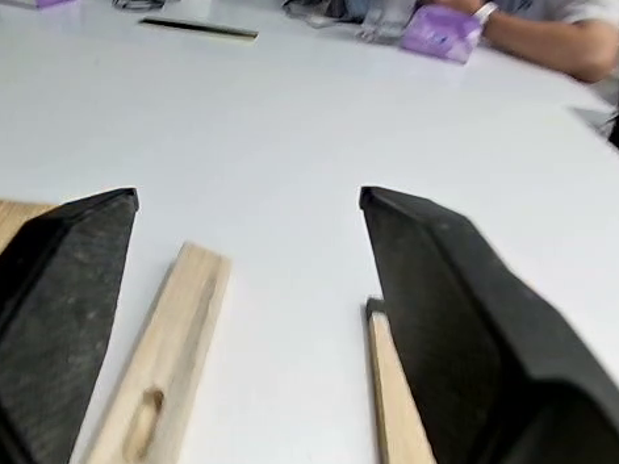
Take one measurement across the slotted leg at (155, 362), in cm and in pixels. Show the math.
True span ≈ 3.5 cm
Edges: (131, 352), (198, 382)
Apparent span = √((198 - 131)² + (382 - 352)²) = 73 px
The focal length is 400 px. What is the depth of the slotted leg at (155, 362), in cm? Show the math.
Distance = focal length · true span / apparent span = 400 · 3.5 / 73 = 19.2 cm
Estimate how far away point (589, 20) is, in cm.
68.7
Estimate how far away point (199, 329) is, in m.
0.20
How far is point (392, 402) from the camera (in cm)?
18.9
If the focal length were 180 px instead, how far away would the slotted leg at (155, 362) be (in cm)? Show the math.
Distance = focal length · true span / apparent span = 180 · 3.5 / 73 = 8.6 cm
